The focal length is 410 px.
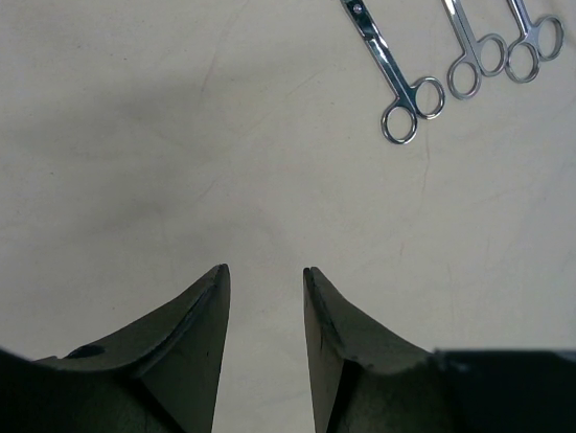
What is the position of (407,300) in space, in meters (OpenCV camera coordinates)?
(0.090, 0.064, 0.309)

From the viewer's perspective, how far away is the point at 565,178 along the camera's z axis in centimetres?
34.2

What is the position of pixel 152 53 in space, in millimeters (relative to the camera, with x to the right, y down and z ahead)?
(-71, -85, 214)

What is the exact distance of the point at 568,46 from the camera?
0.315m

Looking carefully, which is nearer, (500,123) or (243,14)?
(243,14)

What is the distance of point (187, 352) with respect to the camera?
3.25 inches

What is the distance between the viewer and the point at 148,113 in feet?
0.717

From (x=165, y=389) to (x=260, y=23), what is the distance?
0.213m

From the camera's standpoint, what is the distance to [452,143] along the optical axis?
0.962 feet

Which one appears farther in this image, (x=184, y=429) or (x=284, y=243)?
(x=284, y=243)

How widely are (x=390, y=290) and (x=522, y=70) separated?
18.7 centimetres

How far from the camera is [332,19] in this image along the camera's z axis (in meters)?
0.245

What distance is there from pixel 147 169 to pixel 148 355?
0.560ft

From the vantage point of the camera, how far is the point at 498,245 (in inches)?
13.01

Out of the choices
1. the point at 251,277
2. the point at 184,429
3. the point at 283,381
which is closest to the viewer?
the point at 184,429

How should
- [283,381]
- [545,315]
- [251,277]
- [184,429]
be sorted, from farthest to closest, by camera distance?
[545,315] > [283,381] > [251,277] > [184,429]

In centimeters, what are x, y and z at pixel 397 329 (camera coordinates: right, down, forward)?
(8.4, 8.7, 31.3)

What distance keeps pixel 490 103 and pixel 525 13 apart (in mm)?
66

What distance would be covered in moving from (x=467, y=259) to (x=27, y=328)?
11.92 inches

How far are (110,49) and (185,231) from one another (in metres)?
0.103

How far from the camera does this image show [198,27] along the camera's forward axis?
22.0 cm

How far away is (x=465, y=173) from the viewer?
0.303 meters

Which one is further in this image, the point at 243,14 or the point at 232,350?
the point at 232,350
